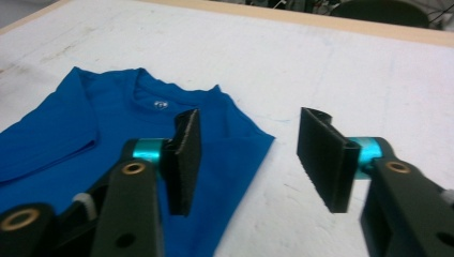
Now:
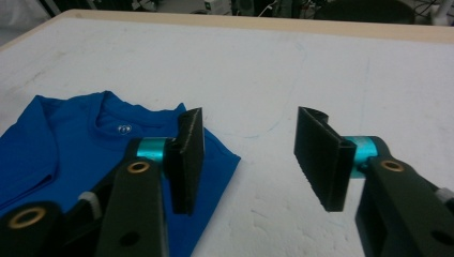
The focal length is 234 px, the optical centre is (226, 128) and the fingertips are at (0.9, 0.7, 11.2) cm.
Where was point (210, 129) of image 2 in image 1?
[243, 110]
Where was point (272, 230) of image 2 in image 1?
[304, 202]
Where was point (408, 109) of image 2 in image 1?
[429, 107]
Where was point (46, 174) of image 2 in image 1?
[89, 139]
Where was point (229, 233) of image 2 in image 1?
[265, 202]
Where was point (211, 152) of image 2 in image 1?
[246, 131]
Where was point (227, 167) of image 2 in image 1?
[262, 145]
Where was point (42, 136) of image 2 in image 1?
[81, 105]
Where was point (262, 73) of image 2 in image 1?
[291, 63]
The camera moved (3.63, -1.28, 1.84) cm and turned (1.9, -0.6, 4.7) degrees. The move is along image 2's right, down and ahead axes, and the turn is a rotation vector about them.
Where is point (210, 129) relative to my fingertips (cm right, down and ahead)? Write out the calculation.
In image 1: (243, 110)
Lens distortion: small
Without the rotation = (243, 110) rotated by (-1.9, 0.6, -4.7) degrees = (244, 116)
Parallax in x = 244 − 210 = 34 px
Pixels from centre = 244 − 226 = 18 px
Depth = (focal length × move right − pixels from centre × move ahead) ÷ parallax = (234 × 3.63 − 18 × 1.84) ÷ 34 = (849.42 − 33.12) ÷ 34 = 816.3 ÷ 34 = 24.0 cm
Right of the camera = (x − centre x) × depth ÷ focal length = (210 − 226) × 24.0 ÷ 234 = -1.6 cm
Down from the camera = (y − centre y) × depth ÷ focal length = (129 − 128) × 24.0 ÷ 234 = 0.1 cm
Offset = (right, down, depth) − fingertips = (-1.6, 0.1, 24.0) − (0.9, 0.7, 11.2) = (-2.5, -0.6, 12.8) cm
Between the fingers? no
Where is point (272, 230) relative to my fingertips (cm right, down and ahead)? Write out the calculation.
In image 1: (304, 202)
Lens distortion: small
Without the rotation = (304, 202) rotated by (-1.9, 0.6, -4.7) degrees = (314, 204)
Parallax in x = 314 − 272 = 42 px
Pixels from centre = 314 − 226 = 88 px
Depth = (focal length × move right − pixels from centre × move ahead) ÷ parallax = (234 × 3.63 − 88 × 1.84) ÷ 42 = (849.42 − 161.92) ÷ 42 = 687.5 ÷ 42 = 16.4 cm
Right of the camera ≈ 3.2 cm
Down from the camera ≈ 7.3 cm
Offset = (right, down, depth) − fingertips = (3.2, 7.3, 16.4) − (0.9, 0.7, 11.2) = (2.3, 6.6, 5.2) cm
Between the fingers? no
